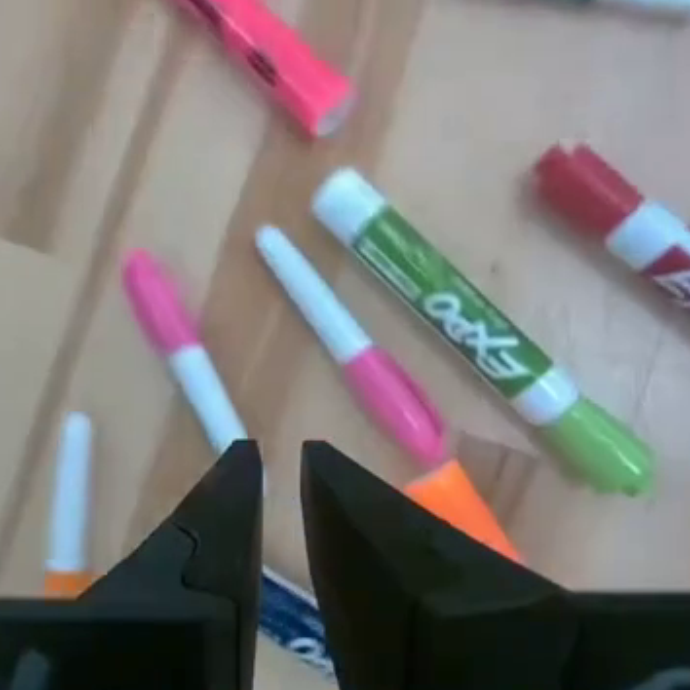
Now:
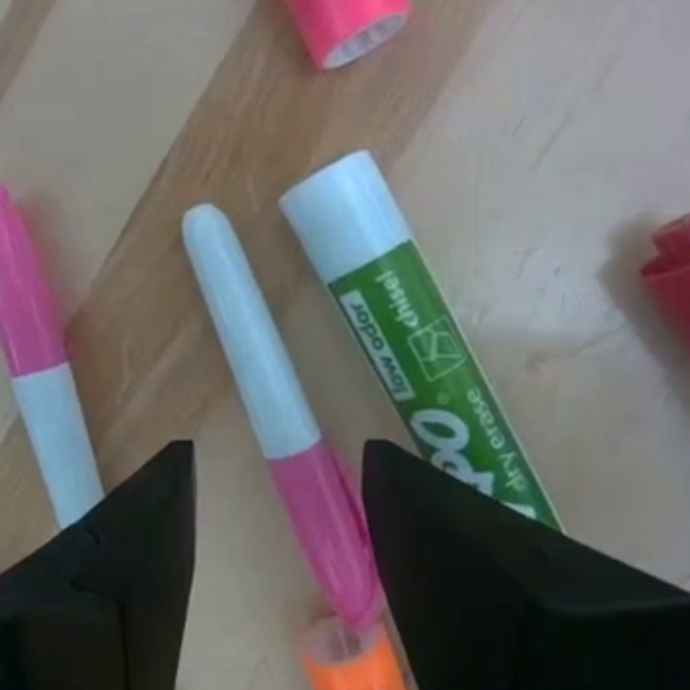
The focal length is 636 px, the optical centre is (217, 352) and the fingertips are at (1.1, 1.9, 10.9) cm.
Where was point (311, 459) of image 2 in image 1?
[368, 358]
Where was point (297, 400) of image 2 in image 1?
[351, 324]
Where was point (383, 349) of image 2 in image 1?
[393, 269]
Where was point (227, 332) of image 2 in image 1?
[297, 294]
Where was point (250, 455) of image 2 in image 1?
[329, 366]
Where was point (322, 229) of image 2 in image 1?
[339, 212]
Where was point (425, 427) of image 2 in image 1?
[434, 307]
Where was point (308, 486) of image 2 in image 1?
[371, 377]
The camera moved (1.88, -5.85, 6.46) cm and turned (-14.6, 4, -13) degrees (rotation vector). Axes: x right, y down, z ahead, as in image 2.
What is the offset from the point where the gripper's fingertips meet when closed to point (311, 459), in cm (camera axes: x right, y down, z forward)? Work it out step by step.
Same point in image 1: (368, 358)
Lens distortion: small
Without the rotation = (368, 358) rotated by (14.6, -4, 13) degrees = (338, 225)
Disparity in y = 225 − 459 = -234 px
Pixels from centre = 225 − 352 = -127 px
Depth = (focal length × move down − pixels from centre × move ahead) / disparity = (636 × (-5.85) − (-127) × 6.46) / (-234) = (-3720.6 − (-820.42)) / (-234) = -2900.18 / (-234) = 12.4 cm
Right of the camera = (x − centre x) × depth / focal length = (311 − 217) × 12.4 / 636 = 1.8 cm
Down from the camera = (y − centre y) × depth / focal length = (459 − 352) × 12.4 / 636 = 2.1 cm
From the fingertips = (right, down, depth) − fingertips = (1.8, 2.1, 12.4) − (1.1, 1.9, 10.9) = (0.7, 0.2, 1.5) cm
Would the fingertips close on that exact spot? maybe
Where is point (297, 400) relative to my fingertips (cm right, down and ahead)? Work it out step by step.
Same point in image 1: (351, 324)
Lens distortion: small
Without the rotation = (351, 324) rotated by (14.6, -4, 13) degrees = (331, 186)
Disparity in y = 186 − 400 = -214 px
Pixels from centre = 186 − 352 = -166 px
Depth = (focal length × move down − pixels from centre × move ahead) / disparity = (636 × (-5.85) − (-166) × 6.46) / (-214) = (-3720.6 − (-1072.36)) / (-214) = -2648.24 / (-214) = 12.4 cm
Right of the camera = (x − centre x) × depth / focal length = (297 − 217) × 12.4 / 636 = 1.6 cm
Down from the camera = (y − centre y) × depth / focal length = (400 − 352) × 12.4 / 636 = 0.9 cm
From the fingertips = (right, down, depth) − fingertips = (1.6, 0.9, 12.4) − (1.1, 1.9, 10.9) = (0.5, -1.0, 1.5) cm
Would the fingertips close on that exact spot? no
